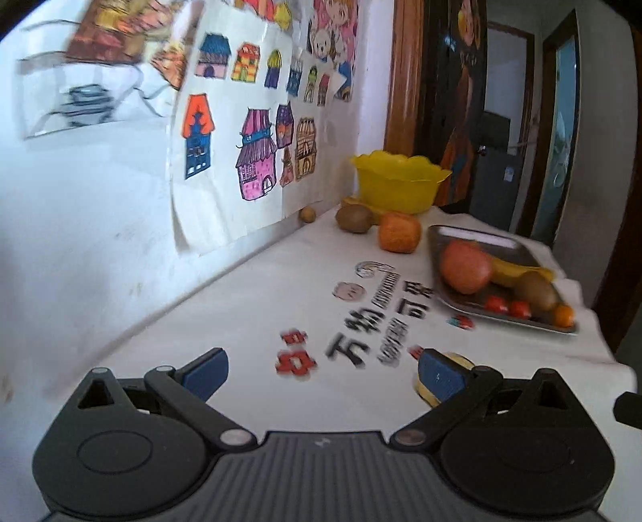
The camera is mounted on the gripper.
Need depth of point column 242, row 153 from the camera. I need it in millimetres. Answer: 307 mm
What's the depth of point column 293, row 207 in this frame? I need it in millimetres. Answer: 453 mm
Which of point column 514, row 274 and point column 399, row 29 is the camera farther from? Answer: point column 399, row 29
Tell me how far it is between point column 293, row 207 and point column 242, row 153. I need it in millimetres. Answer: 156 mm
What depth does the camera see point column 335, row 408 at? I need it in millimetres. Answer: 187 mm
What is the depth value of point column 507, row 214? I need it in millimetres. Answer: 1803 mm
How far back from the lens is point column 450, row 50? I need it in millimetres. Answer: 762 mm
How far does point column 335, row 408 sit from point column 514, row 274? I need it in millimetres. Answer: 308 mm
